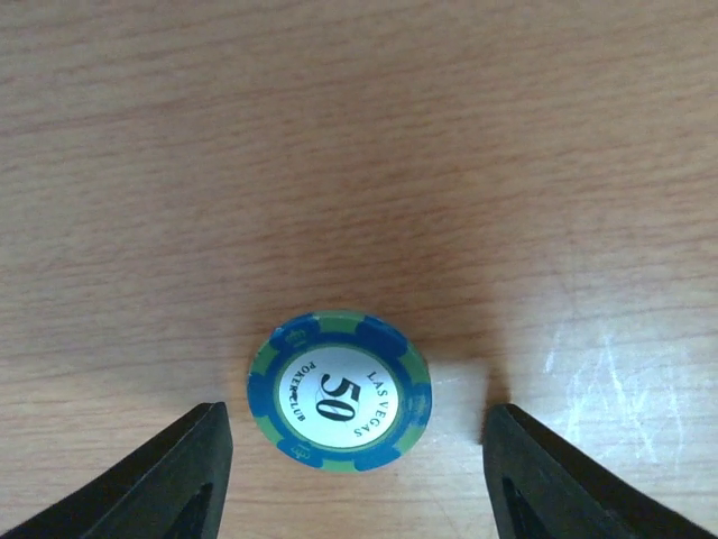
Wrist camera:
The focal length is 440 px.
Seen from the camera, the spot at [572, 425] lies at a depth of 9.4 centimeters.
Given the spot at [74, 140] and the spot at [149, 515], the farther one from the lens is the spot at [74, 140].
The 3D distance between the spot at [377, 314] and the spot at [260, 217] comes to 3.0 centimeters.
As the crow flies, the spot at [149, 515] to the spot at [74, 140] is 6.8 centimeters.
